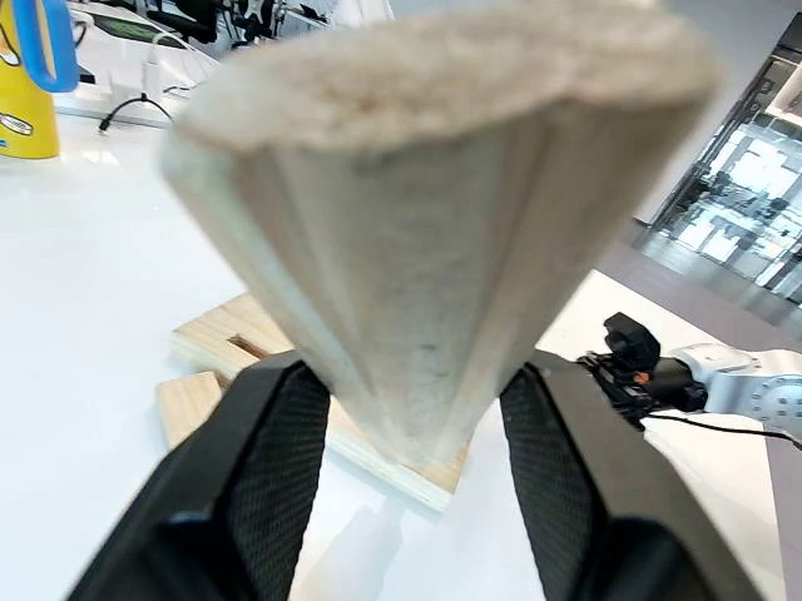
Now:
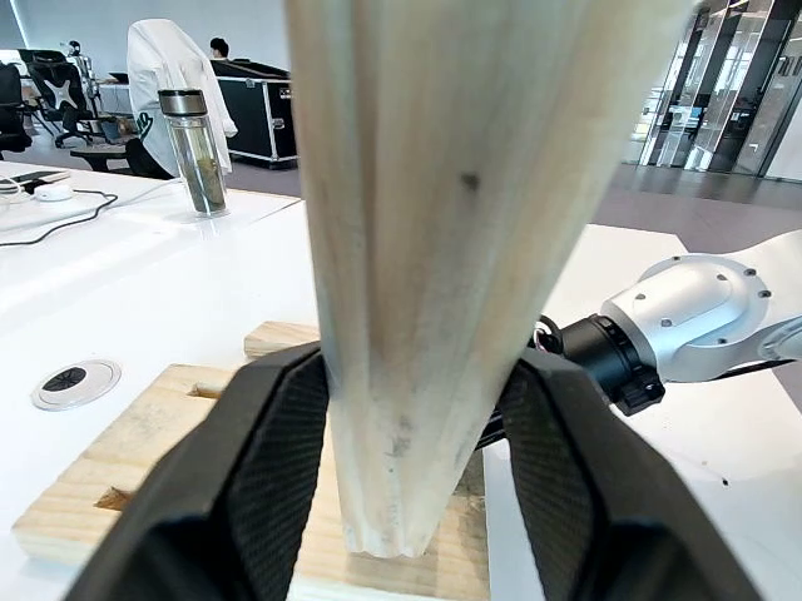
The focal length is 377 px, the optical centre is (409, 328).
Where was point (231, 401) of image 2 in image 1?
on the gripper
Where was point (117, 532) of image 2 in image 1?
on the gripper
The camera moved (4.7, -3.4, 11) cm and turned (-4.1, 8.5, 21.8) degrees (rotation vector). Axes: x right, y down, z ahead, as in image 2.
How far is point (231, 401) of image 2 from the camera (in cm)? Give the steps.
Match in image 1: it moves with the camera, so can't triangulate
Depth ≈ 6.7 cm
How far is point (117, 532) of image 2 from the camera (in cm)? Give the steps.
Match in image 1: it moves with the camera, so can't triangulate
Depth ≈ 4.9 cm
